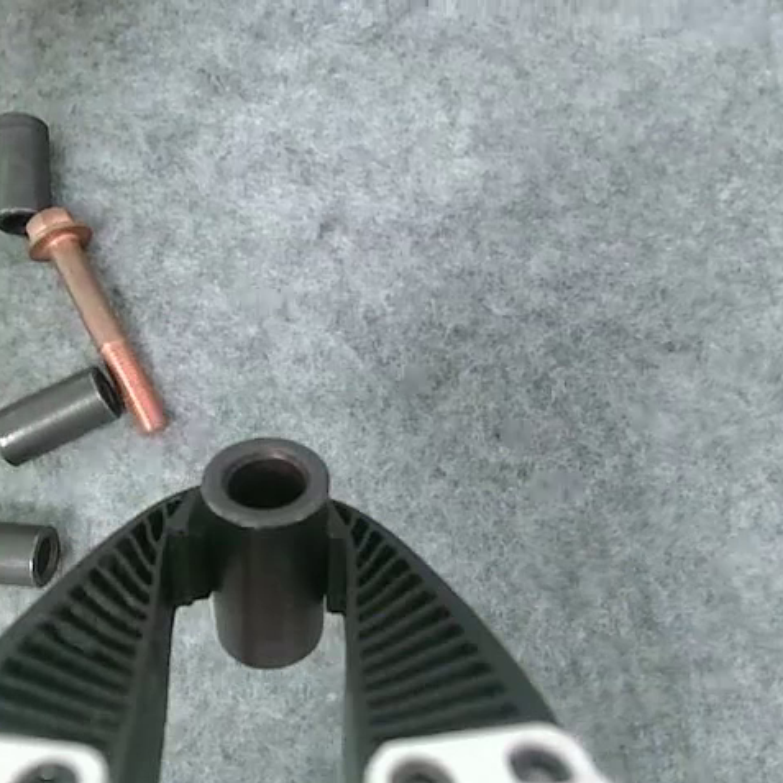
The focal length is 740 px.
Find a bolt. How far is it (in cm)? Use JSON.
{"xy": [58, 238], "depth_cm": 22.8}
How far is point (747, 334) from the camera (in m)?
0.220
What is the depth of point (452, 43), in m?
0.243
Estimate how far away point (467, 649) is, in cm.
9.4
